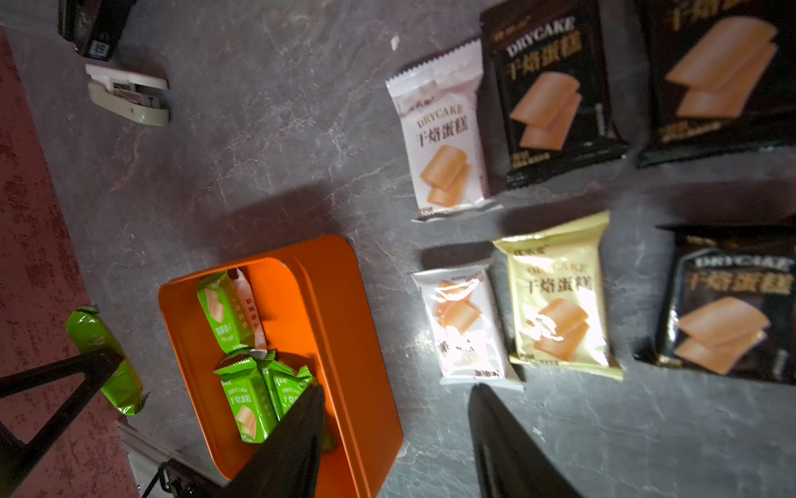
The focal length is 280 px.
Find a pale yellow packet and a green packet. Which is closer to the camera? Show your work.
Pale yellow packet: pixel (554, 256), depth ~ 14.6 cm
Green packet: pixel (217, 293), depth ~ 26.2 cm
Compare the depths: 14.6 < 26.2
Closer to the camera: pale yellow packet
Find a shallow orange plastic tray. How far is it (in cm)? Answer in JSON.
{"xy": [305, 279], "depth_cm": 18.1}
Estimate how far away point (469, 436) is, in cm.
20.9
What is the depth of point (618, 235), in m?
0.144
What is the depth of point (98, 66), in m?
0.286
